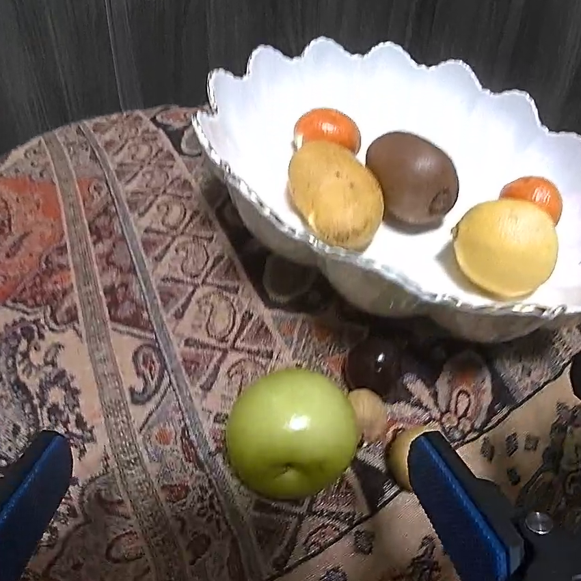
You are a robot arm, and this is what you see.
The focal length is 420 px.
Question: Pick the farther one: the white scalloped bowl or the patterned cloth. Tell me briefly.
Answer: I'd go with the white scalloped bowl.

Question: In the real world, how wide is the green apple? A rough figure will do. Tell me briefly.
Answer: About 0.05 meters, judging by the image.

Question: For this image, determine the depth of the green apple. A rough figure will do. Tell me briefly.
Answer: It's about 0.13 meters away.

